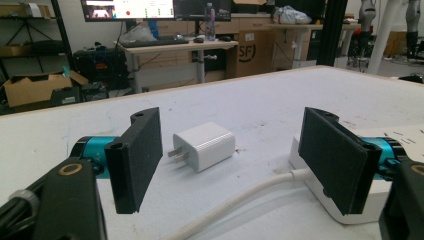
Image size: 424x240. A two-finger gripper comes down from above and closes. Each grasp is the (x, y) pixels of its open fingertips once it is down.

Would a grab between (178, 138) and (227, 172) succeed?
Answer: Yes

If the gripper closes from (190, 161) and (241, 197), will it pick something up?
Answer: No

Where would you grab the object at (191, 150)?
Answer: [[159, 161], [240, 146]]

